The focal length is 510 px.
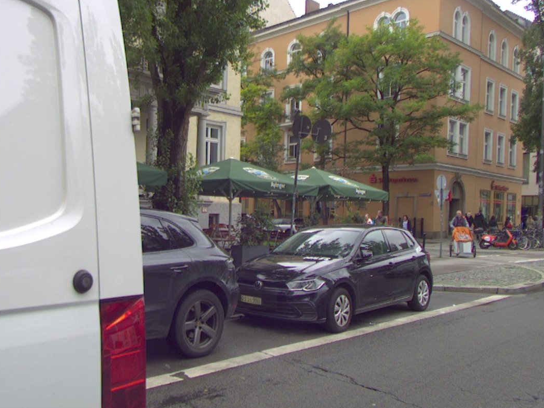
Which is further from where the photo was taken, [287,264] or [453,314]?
[453,314]

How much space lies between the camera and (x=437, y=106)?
3629 centimetres

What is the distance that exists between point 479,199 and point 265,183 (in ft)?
105

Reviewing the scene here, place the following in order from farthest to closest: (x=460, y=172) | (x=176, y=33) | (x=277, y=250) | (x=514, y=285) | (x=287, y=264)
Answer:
(x=460, y=172) > (x=514, y=285) > (x=277, y=250) > (x=287, y=264) > (x=176, y=33)

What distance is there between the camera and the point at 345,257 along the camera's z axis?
24.6ft

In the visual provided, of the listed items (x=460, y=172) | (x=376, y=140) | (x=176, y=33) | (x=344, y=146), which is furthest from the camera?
(x=460, y=172)

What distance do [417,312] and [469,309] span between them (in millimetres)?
1058

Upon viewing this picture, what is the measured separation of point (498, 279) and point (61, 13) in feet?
43.6

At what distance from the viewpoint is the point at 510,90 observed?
4583 cm

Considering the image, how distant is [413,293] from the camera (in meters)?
8.76

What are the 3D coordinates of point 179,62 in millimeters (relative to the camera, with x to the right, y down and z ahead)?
(-266, -387, 1450)

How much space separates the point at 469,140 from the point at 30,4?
136 feet

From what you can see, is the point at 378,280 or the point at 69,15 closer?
the point at 69,15

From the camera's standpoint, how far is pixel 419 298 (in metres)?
8.98

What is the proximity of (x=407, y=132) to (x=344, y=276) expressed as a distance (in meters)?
32.1

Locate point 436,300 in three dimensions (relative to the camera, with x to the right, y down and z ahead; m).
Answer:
(3.00, 1.74, 10.17)

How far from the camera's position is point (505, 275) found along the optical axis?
45.3 ft

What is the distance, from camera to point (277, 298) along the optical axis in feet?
22.7

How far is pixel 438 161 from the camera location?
118ft

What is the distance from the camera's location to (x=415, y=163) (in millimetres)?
36934

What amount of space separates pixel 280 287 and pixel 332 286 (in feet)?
2.24

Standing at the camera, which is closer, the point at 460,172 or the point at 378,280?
the point at 378,280

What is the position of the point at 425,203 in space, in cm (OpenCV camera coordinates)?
(1006, 2, 3655)
